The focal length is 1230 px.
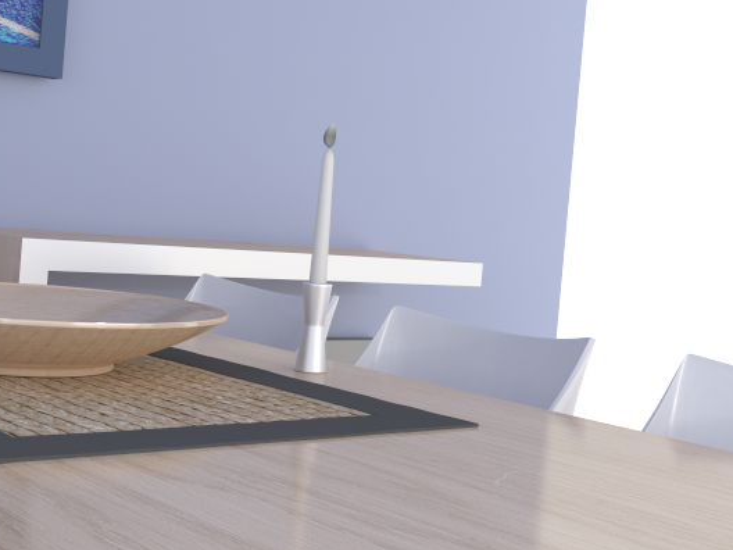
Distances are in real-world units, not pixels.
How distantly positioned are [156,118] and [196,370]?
1579mm

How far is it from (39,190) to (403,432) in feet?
6.01

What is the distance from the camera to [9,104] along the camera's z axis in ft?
9.29

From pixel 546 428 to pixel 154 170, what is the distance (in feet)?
6.24

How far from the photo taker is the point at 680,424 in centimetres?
165

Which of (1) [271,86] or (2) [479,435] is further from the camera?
(1) [271,86]

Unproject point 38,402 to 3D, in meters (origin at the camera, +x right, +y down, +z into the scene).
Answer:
(-0.34, 0.13, 1.28)

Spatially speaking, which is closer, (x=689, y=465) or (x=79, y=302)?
(x=689, y=465)

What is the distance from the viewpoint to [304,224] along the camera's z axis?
343cm

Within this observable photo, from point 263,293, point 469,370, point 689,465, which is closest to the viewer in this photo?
point 689,465

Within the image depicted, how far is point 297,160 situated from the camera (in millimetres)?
3392

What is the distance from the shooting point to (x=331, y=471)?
107 cm

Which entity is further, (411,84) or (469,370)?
(411,84)

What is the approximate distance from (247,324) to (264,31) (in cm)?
109

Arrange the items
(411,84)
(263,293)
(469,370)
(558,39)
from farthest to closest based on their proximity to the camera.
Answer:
(558,39) > (411,84) > (263,293) > (469,370)

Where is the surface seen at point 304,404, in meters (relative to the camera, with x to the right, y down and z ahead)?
(-0.07, 0.15, 1.41)

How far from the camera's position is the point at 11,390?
134 cm

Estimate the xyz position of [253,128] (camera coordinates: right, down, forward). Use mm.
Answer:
(-302, -391, 3285)

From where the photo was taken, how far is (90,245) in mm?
2491

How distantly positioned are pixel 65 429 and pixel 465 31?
283 cm

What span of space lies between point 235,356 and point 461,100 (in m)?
2.13

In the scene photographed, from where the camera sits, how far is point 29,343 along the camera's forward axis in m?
1.34

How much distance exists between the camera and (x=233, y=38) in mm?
3218
